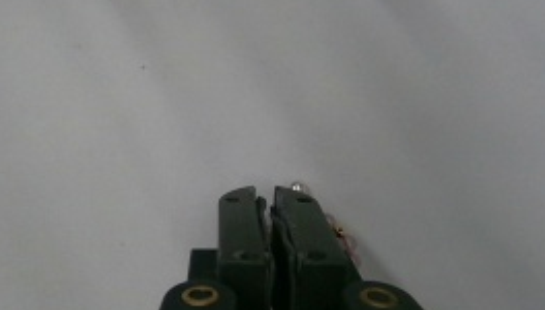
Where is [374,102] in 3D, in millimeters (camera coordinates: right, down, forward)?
(28, -14, 131)

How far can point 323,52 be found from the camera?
0.137 meters

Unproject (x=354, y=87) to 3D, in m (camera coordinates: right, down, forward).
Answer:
(0.023, -0.019, 0.133)

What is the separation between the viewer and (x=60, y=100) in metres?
0.134

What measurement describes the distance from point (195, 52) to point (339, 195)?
6.1 cm

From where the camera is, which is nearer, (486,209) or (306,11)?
(486,209)

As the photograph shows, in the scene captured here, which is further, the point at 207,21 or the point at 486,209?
the point at 207,21

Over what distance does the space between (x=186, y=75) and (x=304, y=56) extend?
0.035 m

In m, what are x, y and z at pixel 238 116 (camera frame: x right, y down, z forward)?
(-0.010, -0.011, 0.131)

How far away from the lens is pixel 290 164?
126mm

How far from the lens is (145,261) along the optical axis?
0.383 ft

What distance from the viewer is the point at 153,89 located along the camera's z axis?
0.134 m

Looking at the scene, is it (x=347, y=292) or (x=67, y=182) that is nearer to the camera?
(x=347, y=292)

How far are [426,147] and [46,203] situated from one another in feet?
0.352

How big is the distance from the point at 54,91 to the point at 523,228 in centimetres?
13.7

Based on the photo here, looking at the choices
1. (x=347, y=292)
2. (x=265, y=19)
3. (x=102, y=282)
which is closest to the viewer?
(x=347, y=292)

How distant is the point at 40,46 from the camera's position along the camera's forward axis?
140 millimetres

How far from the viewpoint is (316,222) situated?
0.089 metres

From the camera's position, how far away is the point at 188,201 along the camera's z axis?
4.81 inches

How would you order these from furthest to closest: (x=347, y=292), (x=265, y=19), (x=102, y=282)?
(x=265, y=19), (x=102, y=282), (x=347, y=292)

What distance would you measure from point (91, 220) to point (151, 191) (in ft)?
0.062

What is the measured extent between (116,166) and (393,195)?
7.7 centimetres

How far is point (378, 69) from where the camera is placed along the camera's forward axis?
13.5 centimetres
